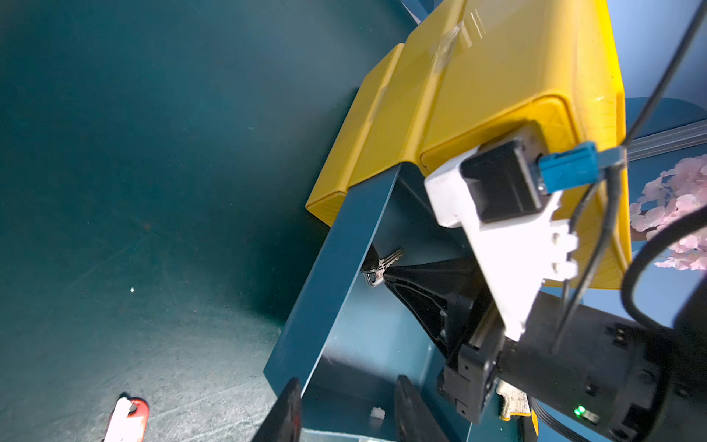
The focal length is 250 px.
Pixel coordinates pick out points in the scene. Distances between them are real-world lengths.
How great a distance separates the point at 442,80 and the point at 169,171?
0.710ft

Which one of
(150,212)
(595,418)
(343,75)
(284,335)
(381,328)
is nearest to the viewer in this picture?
(595,418)

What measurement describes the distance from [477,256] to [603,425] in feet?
0.29

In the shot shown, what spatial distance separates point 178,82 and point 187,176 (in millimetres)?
75

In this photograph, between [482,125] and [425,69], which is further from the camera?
[425,69]

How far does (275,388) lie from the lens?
0.15m

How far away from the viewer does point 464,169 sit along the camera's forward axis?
10.5 centimetres

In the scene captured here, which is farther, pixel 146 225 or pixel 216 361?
pixel 216 361

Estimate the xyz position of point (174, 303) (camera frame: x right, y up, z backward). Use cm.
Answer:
(-13.8, -5.1, -19.5)

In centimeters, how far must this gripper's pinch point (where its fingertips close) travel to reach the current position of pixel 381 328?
15.0

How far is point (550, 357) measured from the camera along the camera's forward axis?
12.4 cm

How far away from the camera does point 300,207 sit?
0.872ft

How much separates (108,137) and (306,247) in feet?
0.57

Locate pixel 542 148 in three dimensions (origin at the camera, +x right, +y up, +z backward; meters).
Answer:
(0.088, 0.036, -0.112)

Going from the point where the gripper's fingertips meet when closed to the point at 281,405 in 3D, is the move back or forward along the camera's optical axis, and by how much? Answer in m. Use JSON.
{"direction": "back", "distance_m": 0.019}

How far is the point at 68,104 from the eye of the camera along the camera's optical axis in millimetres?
169

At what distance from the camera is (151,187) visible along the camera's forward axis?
0.628ft

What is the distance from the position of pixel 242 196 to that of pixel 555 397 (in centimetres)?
25.3

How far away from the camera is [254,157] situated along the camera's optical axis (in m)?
0.24

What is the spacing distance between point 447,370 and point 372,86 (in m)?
0.25

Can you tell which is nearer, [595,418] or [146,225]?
[595,418]

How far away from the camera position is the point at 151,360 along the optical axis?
0.18 metres

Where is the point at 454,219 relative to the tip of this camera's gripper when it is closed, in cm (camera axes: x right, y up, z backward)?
(4.6, 5.6, -1.2)

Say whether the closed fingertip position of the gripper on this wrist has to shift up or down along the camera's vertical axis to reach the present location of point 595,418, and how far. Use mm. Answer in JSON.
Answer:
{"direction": "down", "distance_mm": 25}

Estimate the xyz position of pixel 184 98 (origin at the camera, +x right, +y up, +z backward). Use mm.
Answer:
(-140, 108, -209)

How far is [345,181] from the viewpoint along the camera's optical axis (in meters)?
0.21

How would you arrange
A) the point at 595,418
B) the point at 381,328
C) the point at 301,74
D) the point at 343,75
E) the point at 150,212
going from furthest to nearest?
1. the point at 343,75
2. the point at 301,74
3. the point at 381,328
4. the point at 150,212
5. the point at 595,418
